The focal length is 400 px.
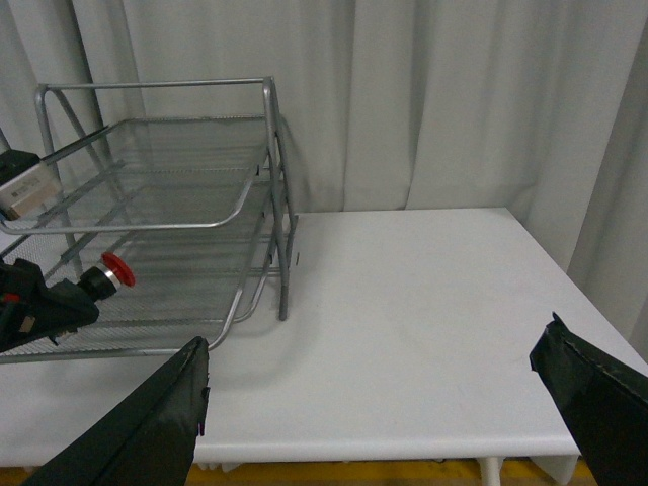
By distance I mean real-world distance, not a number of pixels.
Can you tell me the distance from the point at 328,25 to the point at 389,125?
17.4 centimetres

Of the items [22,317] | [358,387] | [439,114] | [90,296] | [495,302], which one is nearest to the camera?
[22,317]

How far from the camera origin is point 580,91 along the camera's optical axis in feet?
1.919

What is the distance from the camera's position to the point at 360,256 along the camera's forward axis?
0.626m

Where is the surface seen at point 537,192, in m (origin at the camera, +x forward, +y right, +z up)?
(0.704, 0.373, 0.097)

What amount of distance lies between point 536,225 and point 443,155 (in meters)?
0.212

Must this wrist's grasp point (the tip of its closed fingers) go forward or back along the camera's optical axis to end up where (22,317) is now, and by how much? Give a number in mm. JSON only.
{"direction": "forward", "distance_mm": 171}

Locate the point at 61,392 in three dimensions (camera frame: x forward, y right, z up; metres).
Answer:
(0.421, -0.278, -0.152)

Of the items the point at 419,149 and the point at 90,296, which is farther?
the point at 419,149

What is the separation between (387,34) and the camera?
0.579 metres

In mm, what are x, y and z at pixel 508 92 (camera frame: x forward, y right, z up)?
(621, 286, 241)

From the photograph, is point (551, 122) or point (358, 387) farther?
point (551, 122)

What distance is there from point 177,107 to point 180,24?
121mm

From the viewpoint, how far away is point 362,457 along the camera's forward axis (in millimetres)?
352

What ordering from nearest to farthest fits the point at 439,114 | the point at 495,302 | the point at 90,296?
the point at 90,296
the point at 495,302
the point at 439,114

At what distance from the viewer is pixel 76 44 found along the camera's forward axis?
59.0cm

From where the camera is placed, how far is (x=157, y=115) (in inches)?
25.34

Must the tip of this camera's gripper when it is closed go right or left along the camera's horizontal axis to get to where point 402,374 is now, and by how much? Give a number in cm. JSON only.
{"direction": "right", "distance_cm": 7.5}

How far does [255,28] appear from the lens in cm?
57.5

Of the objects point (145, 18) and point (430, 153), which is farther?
point (430, 153)

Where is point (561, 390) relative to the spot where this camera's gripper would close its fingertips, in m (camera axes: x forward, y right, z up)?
(-0.009, 0.046, -0.010)

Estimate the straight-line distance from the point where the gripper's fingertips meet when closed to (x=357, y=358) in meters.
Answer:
0.361

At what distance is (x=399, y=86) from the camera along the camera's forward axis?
62.0 centimetres

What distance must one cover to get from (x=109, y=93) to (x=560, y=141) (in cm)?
71.4

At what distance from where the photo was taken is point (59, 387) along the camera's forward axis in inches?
16.79

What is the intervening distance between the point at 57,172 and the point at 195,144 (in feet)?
0.706

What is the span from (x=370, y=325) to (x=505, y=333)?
0.160 metres
